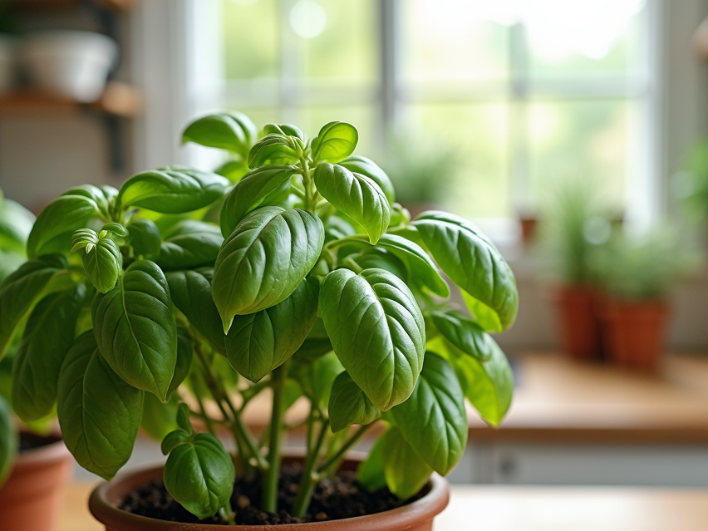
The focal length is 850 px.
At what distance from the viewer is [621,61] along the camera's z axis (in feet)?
8.11

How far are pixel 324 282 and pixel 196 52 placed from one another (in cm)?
228

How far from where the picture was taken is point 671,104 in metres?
2.32

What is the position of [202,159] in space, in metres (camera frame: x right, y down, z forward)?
(-0.46, -0.33, 2.63)

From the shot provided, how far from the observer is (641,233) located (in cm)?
224

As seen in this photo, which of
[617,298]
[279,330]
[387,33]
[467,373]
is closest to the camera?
[279,330]

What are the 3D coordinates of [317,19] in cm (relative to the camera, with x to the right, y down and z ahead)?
(-11, -73, 256)

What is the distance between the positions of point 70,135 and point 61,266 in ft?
7.15

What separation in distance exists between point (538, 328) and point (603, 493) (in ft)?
4.83

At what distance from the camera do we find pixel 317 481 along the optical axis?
0.59 m

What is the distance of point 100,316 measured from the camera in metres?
0.46

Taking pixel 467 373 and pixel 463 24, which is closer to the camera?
pixel 467 373

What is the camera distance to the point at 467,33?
8.34 ft

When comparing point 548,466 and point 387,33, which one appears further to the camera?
point 387,33

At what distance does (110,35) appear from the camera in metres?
2.51

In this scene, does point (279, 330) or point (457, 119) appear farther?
point (457, 119)

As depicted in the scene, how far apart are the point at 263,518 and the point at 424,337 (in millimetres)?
178

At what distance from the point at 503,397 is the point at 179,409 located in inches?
8.3

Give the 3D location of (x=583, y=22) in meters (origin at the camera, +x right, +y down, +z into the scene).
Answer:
(0.67, -0.71, 2.49)

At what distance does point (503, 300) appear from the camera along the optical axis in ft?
1.67

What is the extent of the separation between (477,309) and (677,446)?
1144 mm

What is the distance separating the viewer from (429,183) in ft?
7.20

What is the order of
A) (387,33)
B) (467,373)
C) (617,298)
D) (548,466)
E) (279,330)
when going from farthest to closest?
(387,33) → (617,298) → (548,466) → (467,373) → (279,330)
